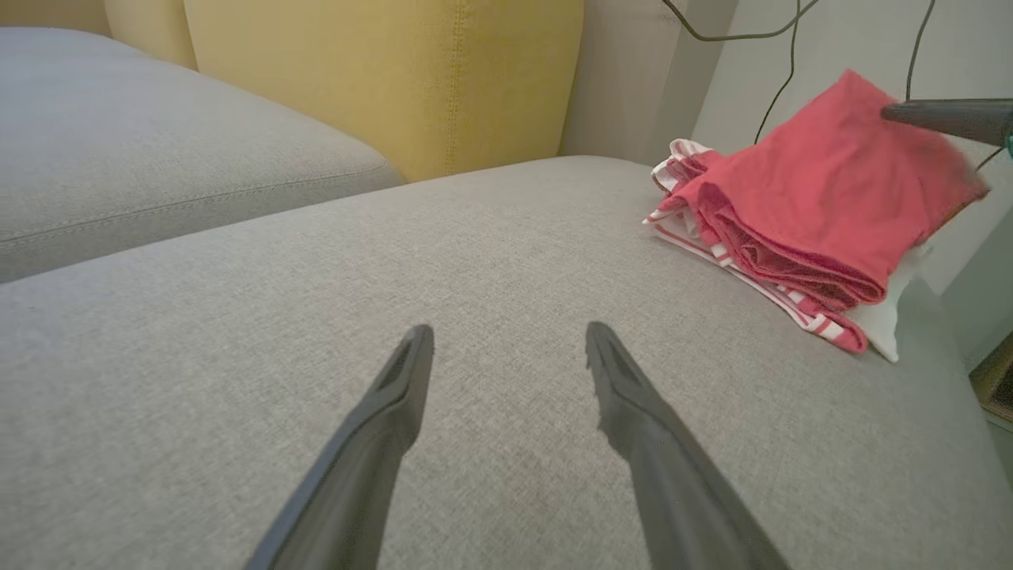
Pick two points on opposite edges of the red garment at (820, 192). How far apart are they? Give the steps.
Actual size ≈ 12.2 cm
Edges: (765, 138), (896, 265)
Size in pixels = sqrt((896 - 765)^2 + (265 - 138)^2) = 182 px
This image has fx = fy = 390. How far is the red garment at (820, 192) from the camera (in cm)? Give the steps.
Depth = focal length * actual size / size in pixels = 390 * 12.2 / 182 = 26.1 cm
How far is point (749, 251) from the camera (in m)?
0.269
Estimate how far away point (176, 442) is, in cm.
12.4
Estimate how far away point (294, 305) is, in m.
0.191
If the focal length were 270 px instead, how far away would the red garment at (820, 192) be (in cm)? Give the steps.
Depth = focal length * actual size / size in pixels = 270 * 12.2 / 182 = 18.1 cm
